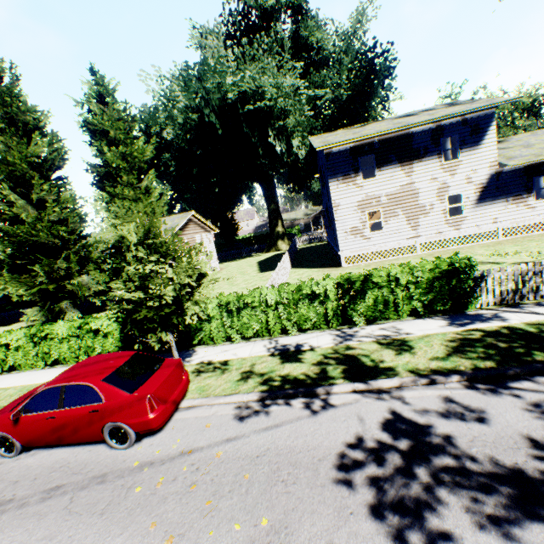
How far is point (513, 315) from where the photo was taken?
7.91 m

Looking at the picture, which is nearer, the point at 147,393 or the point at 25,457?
the point at 147,393

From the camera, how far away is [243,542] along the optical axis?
369 cm

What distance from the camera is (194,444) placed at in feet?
18.5

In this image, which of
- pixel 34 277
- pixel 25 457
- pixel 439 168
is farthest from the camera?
pixel 34 277

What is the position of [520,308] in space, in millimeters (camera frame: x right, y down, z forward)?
(7555, 1098, 8266)

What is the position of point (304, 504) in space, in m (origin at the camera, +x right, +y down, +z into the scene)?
(0.48, 3.44, 4.02)

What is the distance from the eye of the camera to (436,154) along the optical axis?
1719 cm

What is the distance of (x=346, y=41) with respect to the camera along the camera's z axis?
3369cm

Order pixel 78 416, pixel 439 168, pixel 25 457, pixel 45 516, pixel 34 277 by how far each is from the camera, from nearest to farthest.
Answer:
1. pixel 45 516
2. pixel 78 416
3. pixel 25 457
4. pixel 439 168
5. pixel 34 277

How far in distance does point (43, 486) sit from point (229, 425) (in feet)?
12.2

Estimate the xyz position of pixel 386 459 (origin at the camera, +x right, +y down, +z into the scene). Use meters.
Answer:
(1.87, 3.07, 4.46)

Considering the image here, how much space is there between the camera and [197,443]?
5668mm

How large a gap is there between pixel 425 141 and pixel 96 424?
21.0 metres

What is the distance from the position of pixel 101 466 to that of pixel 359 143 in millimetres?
19528

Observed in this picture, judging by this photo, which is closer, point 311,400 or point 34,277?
point 311,400

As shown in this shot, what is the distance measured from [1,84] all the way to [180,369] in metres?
24.6

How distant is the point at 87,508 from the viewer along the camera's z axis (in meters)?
4.68

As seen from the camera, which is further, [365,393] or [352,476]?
[365,393]

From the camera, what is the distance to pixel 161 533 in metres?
4.03

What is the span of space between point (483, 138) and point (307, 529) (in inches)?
845

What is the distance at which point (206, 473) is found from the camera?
4.89m

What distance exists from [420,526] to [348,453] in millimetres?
1367
